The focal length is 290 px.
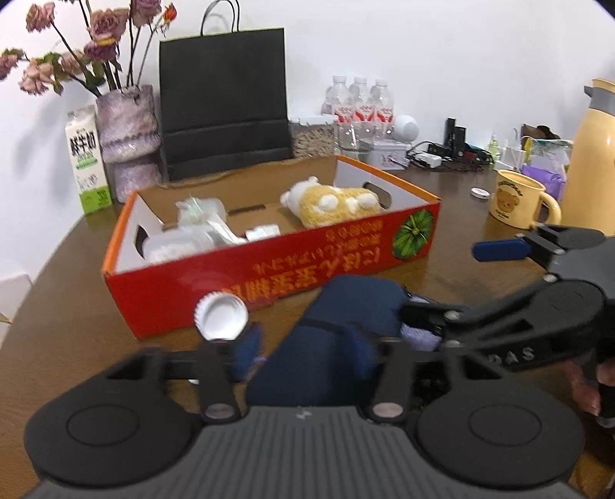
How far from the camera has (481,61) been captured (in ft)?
2.228

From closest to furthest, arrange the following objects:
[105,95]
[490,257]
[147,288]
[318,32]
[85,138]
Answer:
[147,288]
[490,257]
[105,95]
[85,138]
[318,32]

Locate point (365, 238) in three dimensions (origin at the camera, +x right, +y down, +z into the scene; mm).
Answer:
(55, -17, 255)

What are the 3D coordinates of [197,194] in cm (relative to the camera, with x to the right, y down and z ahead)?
(-15.6, -9.1, 39.0)

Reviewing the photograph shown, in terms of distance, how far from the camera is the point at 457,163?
0.721m

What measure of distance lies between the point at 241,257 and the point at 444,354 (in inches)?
6.30

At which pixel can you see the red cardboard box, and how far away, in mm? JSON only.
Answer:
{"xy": [269, 265], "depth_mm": 226}

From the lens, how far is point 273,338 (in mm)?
220

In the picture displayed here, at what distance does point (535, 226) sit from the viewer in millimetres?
361

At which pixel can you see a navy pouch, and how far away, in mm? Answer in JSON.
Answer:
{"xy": [346, 303], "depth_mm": 195}

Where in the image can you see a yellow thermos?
[592,161]

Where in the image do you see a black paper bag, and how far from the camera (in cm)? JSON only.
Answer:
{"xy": [223, 104], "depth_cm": 48.3}

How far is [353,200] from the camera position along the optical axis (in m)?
0.341

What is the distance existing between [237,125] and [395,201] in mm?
351

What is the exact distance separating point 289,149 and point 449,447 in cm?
59.7

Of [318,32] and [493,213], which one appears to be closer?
[493,213]

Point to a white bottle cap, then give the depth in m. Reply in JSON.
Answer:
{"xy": [221, 321], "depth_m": 0.212}

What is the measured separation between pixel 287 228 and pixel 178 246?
167mm

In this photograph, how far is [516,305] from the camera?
11.4cm

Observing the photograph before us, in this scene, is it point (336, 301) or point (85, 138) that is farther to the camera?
point (85, 138)

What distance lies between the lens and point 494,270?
28.8 cm

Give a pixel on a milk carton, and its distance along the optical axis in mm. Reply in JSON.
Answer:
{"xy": [87, 161], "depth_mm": 443}

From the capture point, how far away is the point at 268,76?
47.5cm
